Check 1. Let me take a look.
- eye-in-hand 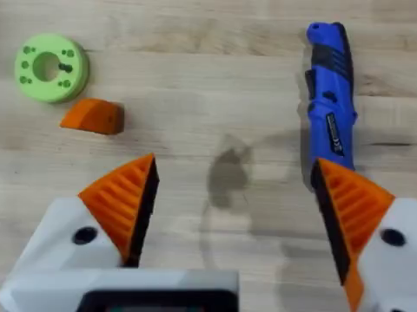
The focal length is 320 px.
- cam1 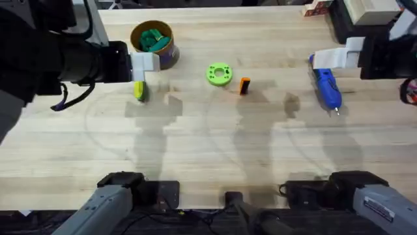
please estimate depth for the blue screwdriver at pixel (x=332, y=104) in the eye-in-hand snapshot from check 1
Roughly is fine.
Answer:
The depth is 14in.
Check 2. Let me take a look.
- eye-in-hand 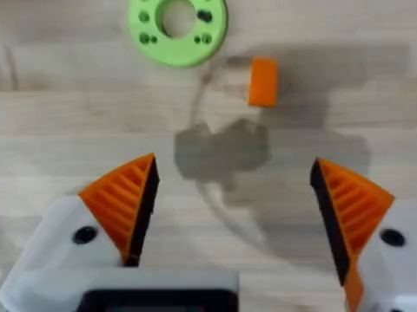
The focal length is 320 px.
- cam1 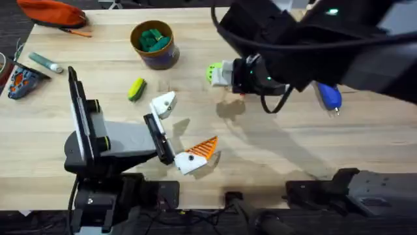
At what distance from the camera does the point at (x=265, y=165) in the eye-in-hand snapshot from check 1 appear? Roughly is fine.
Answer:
It's about 15in away.
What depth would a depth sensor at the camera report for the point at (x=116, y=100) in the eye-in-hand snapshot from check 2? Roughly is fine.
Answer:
It's 13in away.
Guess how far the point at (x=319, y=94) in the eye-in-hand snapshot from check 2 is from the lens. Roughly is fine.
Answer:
Somewhere near 12in.
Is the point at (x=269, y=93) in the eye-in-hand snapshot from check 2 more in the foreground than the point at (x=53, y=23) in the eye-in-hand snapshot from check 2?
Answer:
Yes.
